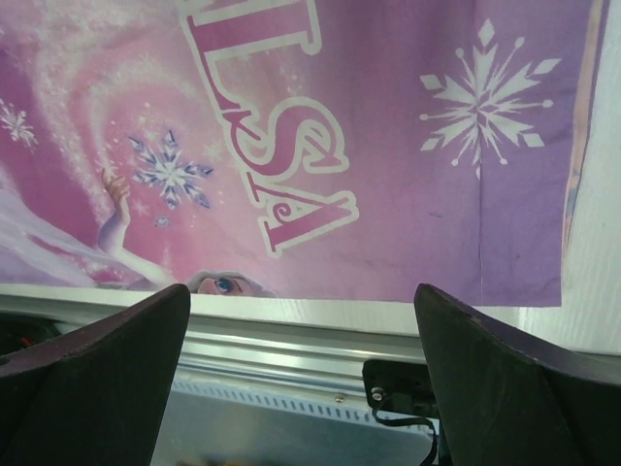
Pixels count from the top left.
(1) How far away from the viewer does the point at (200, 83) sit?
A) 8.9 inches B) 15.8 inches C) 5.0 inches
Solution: A
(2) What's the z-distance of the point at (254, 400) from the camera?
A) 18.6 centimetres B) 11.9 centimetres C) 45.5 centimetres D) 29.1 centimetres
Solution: C
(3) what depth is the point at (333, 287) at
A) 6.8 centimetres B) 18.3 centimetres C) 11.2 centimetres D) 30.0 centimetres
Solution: D
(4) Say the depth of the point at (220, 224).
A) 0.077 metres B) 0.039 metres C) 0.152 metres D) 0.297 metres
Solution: D
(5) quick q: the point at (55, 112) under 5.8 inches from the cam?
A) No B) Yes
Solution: A
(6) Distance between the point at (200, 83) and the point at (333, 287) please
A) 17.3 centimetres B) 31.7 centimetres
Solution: A
